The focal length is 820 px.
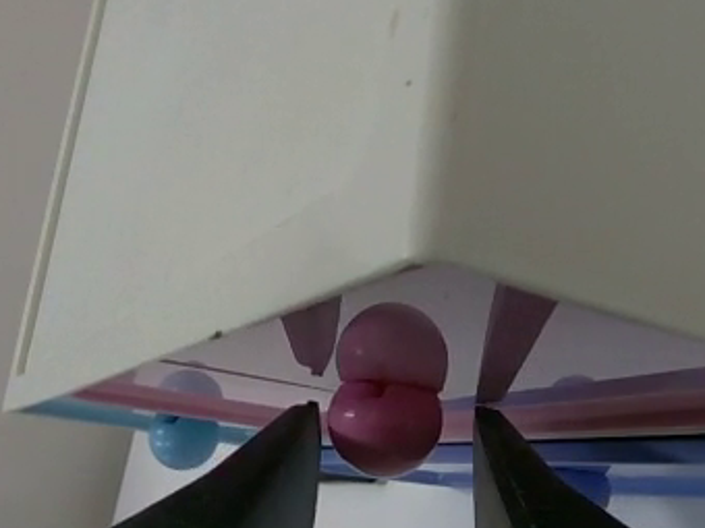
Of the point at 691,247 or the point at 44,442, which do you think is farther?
the point at 44,442

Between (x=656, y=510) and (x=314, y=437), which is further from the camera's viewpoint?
(x=656, y=510)

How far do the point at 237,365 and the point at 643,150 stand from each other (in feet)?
0.226

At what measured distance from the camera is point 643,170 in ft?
0.224

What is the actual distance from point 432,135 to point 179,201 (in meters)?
0.072

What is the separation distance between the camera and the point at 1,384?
76.7cm

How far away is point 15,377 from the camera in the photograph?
0.245m

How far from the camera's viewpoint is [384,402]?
5.07 inches

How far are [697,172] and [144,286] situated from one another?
89mm

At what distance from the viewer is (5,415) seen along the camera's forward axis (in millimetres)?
769

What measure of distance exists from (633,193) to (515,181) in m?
0.013

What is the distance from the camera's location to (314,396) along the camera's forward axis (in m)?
0.164

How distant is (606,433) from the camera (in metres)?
0.140

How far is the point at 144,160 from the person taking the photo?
0.520 feet

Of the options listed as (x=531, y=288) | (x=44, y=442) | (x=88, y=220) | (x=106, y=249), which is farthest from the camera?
(x=44, y=442)

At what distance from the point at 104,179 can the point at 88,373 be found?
58mm

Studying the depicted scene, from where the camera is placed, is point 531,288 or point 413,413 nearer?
point 531,288

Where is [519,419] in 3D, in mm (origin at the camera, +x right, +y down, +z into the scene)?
(31, 29, 148)

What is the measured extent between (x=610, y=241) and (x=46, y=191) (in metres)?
0.777

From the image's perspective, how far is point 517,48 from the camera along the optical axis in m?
0.065

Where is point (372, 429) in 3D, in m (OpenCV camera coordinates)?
(0.003, 0.026, 0.128)

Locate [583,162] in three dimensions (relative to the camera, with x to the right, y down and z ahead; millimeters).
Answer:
(19, -8, 65)

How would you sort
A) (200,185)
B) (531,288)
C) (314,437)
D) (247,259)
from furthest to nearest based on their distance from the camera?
1. (314,437)
2. (200,185)
3. (247,259)
4. (531,288)
